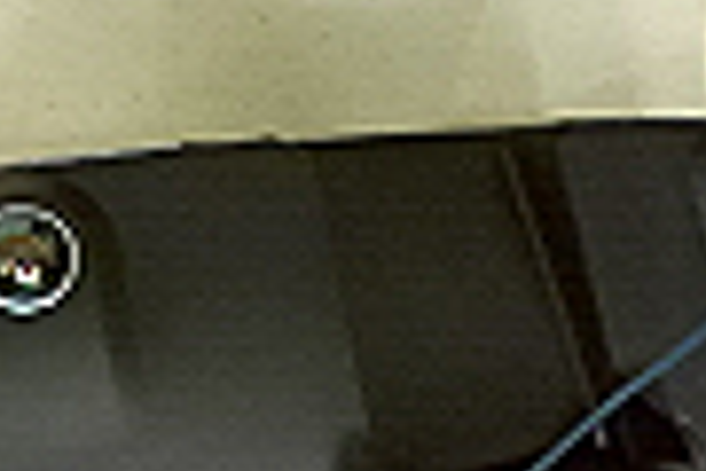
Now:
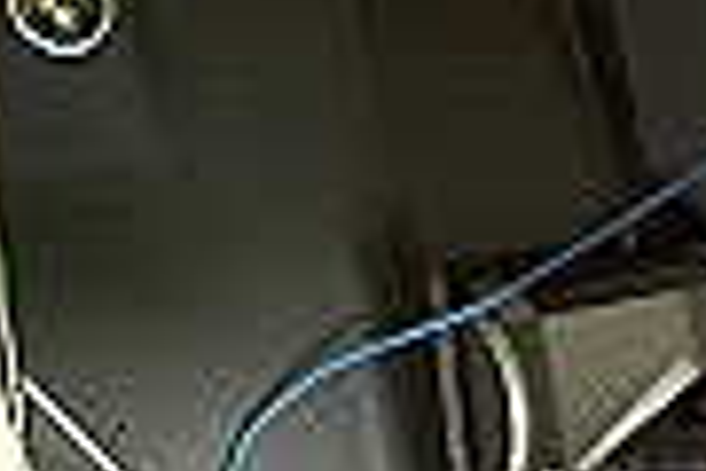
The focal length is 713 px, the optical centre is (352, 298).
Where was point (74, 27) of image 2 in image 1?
[35, 285]
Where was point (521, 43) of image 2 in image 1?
[484, 246]
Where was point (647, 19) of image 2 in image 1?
[603, 224]
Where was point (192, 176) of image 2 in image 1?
[158, 426]
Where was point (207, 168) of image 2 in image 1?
[175, 416]
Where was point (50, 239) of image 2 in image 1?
out of view
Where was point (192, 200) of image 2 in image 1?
[158, 451]
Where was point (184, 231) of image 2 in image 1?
out of view
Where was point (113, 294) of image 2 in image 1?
out of view
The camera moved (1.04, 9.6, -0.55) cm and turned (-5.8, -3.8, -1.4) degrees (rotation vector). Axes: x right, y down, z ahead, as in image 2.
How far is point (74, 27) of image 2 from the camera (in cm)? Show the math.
Same point in image 1: (35, 285)
Lens distortion: small
Corrected for the turn = (35, 285) rotated by (5.8, 3.8, 1.4) degrees = (89, 207)
Disparity in y = 207 - 27 = 180 px
Pixels from centre = 207 - 298 = -91 px
Depth = (focal length · move down - pixels from centre · move ahead) / disparity = (713 · 9.6 - (-91) · (-0.55)) / 180 = (6844.8 - 50.05) / 180 = 6794.75 / 180 = 37.7 cm
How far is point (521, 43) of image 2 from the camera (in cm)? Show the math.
Same point in image 1: (484, 246)
Lens distortion: small
Corrected for the turn = (484, 246) rotated by (5.8, 3.8, 1.4) degrees = (538, 175)
Disparity in y = 175 - 43 = 132 px
Pixels from centre = 175 - 298 = -123 px
Depth = (focal length · move down - pixels from centre · move ahead) / disparity = (713 · 9.6 - (-123) · (-0.55)) / 132 = (6844.8 - 67.65) / 132 = 6777.15 / 132 = 51.3 cm
